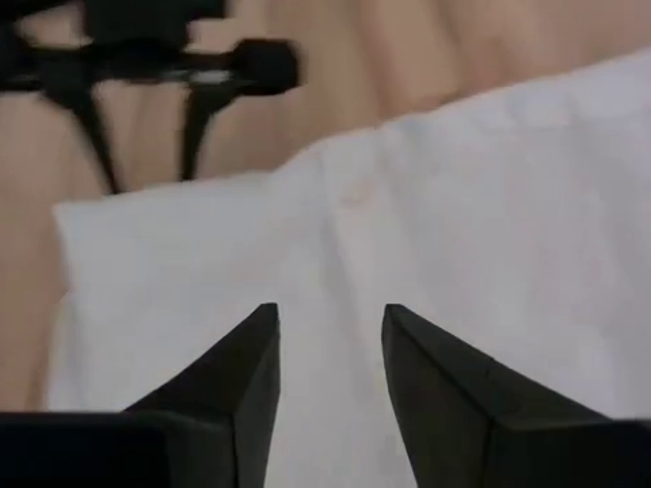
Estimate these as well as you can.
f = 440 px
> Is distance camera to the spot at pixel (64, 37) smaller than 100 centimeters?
Yep.
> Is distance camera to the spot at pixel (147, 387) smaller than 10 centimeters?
Nope.
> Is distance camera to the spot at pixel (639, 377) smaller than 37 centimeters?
Yep.
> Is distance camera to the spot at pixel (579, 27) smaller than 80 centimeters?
Yep.
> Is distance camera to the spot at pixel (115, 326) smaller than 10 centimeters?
Nope.
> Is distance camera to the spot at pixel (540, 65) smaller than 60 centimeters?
Yep.
